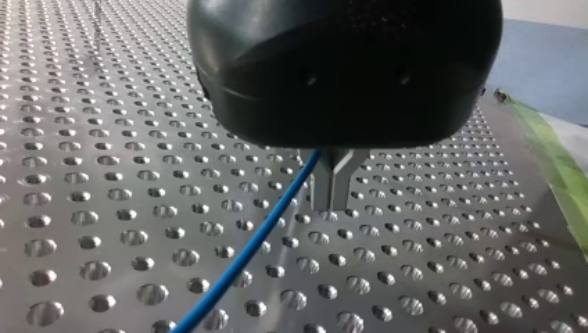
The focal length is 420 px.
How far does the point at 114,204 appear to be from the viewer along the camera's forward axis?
162 millimetres

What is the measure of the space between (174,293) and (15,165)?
0.092 m

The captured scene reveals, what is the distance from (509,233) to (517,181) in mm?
93

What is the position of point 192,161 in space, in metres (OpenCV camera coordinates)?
(-0.052, -0.009, 0.207)

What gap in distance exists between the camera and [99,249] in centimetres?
13.9

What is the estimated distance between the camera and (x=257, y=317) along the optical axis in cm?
13.2

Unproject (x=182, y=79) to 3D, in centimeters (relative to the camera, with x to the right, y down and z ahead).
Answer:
(-8.7, -7.4, 31.4)

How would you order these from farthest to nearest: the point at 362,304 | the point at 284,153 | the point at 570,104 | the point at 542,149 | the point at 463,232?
the point at 570,104, the point at 542,149, the point at 284,153, the point at 463,232, the point at 362,304

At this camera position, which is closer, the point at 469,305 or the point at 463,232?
the point at 469,305

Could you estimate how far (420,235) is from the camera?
19.9cm

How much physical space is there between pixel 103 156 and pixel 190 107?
90 millimetres

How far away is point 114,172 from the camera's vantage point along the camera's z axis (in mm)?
182

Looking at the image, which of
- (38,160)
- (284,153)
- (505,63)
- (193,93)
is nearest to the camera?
(38,160)

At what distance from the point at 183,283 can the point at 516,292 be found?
0.135 metres

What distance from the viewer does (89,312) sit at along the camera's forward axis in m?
0.117

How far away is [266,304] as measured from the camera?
0.136m

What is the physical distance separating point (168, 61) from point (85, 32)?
3.19 inches

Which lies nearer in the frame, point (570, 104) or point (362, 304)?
point (362, 304)

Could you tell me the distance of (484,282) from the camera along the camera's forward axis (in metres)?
0.178

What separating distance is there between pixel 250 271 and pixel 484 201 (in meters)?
0.170

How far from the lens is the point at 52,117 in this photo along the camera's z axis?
0.695ft

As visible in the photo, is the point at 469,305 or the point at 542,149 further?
the point at 542,149

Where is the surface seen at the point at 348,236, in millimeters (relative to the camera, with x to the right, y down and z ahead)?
(22, 25, 186)
